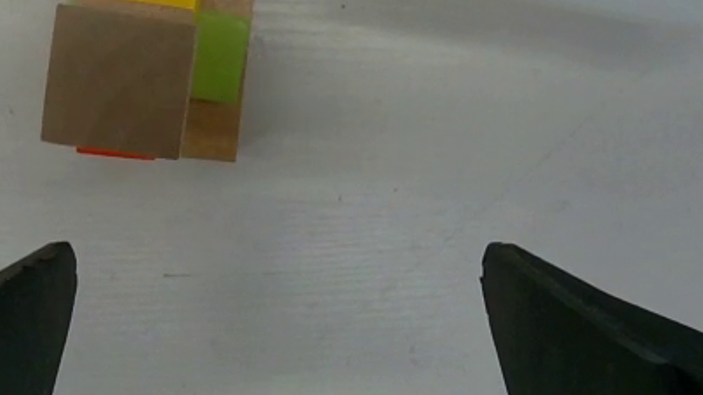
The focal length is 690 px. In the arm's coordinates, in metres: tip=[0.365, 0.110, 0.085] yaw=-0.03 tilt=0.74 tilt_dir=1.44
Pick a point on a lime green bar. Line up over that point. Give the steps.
Lime green bar: at (225, 33)
Going straight down, the gripper lands at: (260, 171)
Error right in the image ≈ -0.011 m
Error up in the image ≈ 0.048 m
Image right, in the arm's axes = (cos(yaw), sin(yaw)) = (cos(-0.03), sin(-0.03)) = (1.000, -0.030)
Image up, in the arm's axes = (-sin(yaw), cos(yaw)) = (0.030, 1.000)
Move = error right · image right + error up · image up = -0.011 · (1.000, -0.030) + 0.048 · (0.030, 1.000) = (-0.010, 0.048) m
Target = tip + move = (0.365, 0.110) + (-0.010, 0.048) = (0.355, 0.158) m
Distance to move = √((-0.010)² + 0.048²) = 0.049 m
Lined up before the move (within 0.02 m)? 0.049 ≥ 0.02, so no
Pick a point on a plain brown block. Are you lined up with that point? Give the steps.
Plain brown block: at (124, 54)
Going straight down, the gripper lands at: (260, 171)
Error right in the image ≈ -0.030 m
Error up in the image ≈ 0.040 m
Image right, in the arm's axes = (cos(yaw), sin(yaw)) = (cos(-0.03), sin(-0.03)) = (1.000, -0.030)
Image up, in the arm's axes = (-sin(yaw), cos(yaw)) = (0.030, 1.000)
Move = error right · image right + error up · image up = -0.030 · (1.000, -0.030) + 0.040 · (0.030, 1.000) = (-0.029, 0.041) m
Target = tip + move = (0.365, 0.110) + (-0.029, 0.041) = (0.336, 0.151) m
Distance to move = √((-0.029)² + 0.041²) = 0.050 m
Lined up (within 0.02 m)? 0.050 ≥ 0.02, so no
